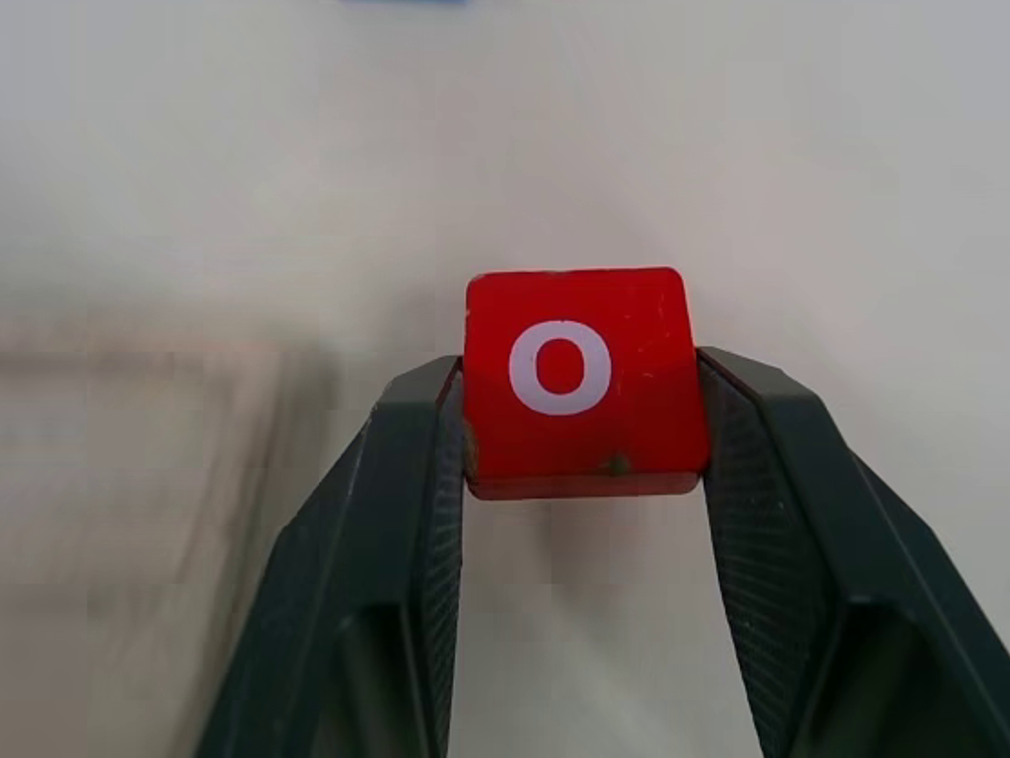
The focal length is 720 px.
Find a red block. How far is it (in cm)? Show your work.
Position in the image: (581, 387)
Edge pixels: (581, 270), (588, 493)
Apparent size = √((588 − 581)² + (493 − 270)²) = 223 px
Actual size ≈ 3.2 cm
Distance = focal length × actual size / apparent size = 720 × 3.2 / 223 = 10.3 cm
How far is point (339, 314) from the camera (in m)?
0.131
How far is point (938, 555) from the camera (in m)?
0.062
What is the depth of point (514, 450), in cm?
9.3
